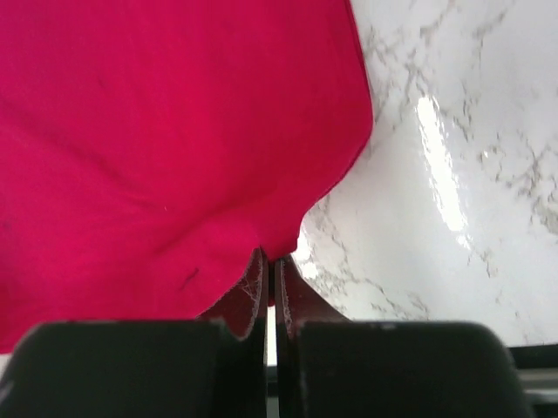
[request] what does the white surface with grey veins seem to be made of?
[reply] marble or something marble-like
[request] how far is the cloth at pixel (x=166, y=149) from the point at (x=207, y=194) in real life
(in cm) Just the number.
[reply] 4.5
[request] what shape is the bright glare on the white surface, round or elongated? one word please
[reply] elongated
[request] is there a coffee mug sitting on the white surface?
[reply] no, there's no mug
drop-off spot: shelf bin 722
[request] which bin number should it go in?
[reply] bin 722
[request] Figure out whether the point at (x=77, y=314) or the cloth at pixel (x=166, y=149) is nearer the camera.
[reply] cloth at pixel (x=166, y=149)
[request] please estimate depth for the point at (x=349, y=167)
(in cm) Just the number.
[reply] 22.2
